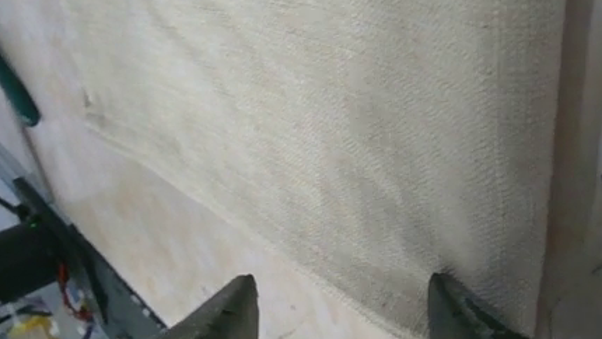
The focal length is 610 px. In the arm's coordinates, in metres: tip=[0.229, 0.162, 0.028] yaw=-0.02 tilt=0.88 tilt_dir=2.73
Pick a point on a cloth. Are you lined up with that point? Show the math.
Cloth: at (314, 7)
Where the gripper would land if lowered straight down: (396, 259)
Error right in the image ≈ -0.030 m
Error up in the image ≈ 0.058 m
Image right, in the arm's axes = (cos(yaw), sin(yaw)) = (cos(-0.02), sin(-0.02)) = (1.000, -0.020)
Image up, in the arm's axes = (-sin(yaw), cos(yaw)) = (0.020, 1.000)
Move = error right · image right + error up · image up = -0.030 · (1.000, -0.020) + 0.058 · (0.020, 1.000) = (-0.029, 0.059) m
Goal = tip + move = (0.229, 0.162) + (-0.029, 0.059) = (0.200, 0.221) m
Distance to move = √((-0.029)² + 0.059²) = 0.066 m
Lined up (within 0.02 m)? 0.066 ≥ 0.02, so no
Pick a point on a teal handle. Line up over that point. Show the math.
Teal handle: at (9, 80)
Where the gripper would land if lowered straight down: (396, 259)
Error right in the image ≈ -0.387 m
Error up in the image ≈ -0.062 m (measured parallel to the ground, though from here the point appears above the landing spot)
Image right, in the arm's axes = (cos(yaw), sin(yaw)) = (cos(-0.02), sin(-0.02)) = (1.000, -0.020)
Image up, in the arm's axes = (-sin(yaw), cos(yaw)) = (0.020, 1.000)
Move = error right · image right + error up · image up = -0.387 · (1.000, -0.020) + (-0.062) · (0.020, 1.000) = (-0.388, -0.054) m
Goal = tip + move = (0.229, 0.162) + (-0.388, -0.054) = (-0.159, 0.108) m
Distance to move = √((-0.388)² + (-0.054)²) = 0.392 m
Lined up to begin with (within 0.02 m)? 0.392 ≥ 0.02, so no
